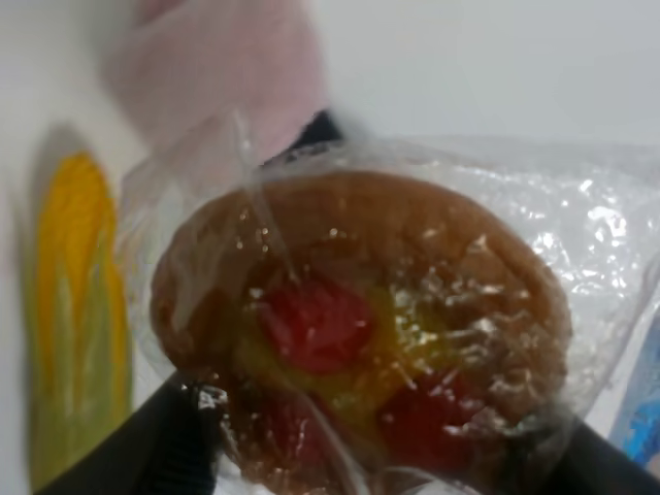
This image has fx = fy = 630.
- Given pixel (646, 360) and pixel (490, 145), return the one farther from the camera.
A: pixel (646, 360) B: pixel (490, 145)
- A: pixel (646, 360)
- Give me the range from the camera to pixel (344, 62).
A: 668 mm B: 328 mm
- B: 328 mm
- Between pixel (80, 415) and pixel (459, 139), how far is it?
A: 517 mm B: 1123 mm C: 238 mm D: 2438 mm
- C: 238 mm
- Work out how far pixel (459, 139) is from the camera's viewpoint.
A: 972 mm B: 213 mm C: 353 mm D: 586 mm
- C: 353 mm
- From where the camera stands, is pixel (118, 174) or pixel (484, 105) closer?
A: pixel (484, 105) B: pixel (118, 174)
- B: pixel (118, 174)
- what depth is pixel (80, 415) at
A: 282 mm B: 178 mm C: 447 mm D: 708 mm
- A: 282 mm
